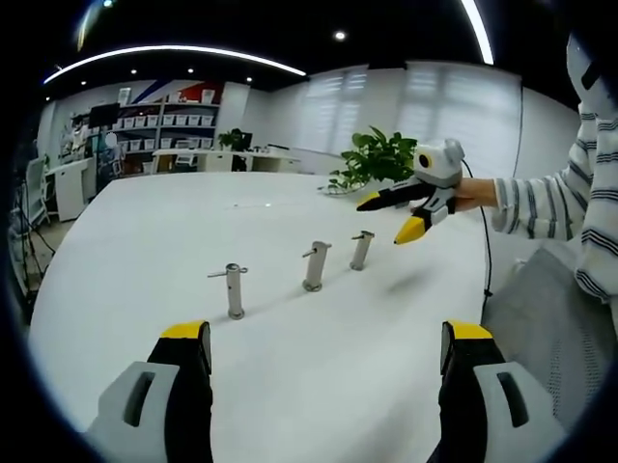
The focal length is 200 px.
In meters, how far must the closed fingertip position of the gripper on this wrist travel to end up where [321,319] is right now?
0.111

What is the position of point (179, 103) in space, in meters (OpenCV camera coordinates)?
(-3.275, -3.010, 3.053)

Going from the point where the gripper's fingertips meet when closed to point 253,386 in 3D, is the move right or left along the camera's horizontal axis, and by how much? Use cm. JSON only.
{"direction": "left", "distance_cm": 6.0}

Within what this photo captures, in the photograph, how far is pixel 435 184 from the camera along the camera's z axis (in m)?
0.291

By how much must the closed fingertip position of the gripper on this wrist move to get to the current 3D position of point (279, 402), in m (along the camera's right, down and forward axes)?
(-0.038, 0.073, 0.003)

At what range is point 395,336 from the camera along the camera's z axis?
0.212 metres

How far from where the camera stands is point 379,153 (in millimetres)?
838

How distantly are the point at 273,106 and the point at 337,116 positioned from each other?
2.448 m

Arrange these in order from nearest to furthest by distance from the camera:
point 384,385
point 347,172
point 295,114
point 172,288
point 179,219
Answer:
point 384,385 < point 172,288 < point 179,219 < point 347,172 < point 295,114

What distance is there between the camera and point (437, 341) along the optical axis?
0.206 m

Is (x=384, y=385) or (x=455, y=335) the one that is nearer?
(x=455, y=335)

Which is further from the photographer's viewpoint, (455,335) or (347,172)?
(347,172)

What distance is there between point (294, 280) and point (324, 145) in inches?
143.39

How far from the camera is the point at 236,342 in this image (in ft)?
0.537

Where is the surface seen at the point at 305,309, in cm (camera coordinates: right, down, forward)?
(-2.0, 8.7, 23.1)

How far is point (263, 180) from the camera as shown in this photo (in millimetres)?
896

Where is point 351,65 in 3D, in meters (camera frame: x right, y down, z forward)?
(0.511, -3.111, 2.745)

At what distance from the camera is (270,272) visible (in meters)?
0.284

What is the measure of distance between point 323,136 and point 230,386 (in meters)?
3.907

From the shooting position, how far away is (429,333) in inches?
8.65

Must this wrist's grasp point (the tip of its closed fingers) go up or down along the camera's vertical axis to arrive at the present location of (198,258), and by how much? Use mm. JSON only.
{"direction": "up", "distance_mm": 23}

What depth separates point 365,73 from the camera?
2.627 meters

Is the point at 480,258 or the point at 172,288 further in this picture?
the point at 480,258

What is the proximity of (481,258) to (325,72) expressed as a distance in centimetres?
440.1

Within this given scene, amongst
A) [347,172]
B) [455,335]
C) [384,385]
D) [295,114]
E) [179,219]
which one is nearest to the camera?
[455,335]

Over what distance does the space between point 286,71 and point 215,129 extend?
2229 mm

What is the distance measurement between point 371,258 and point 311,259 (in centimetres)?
17.7
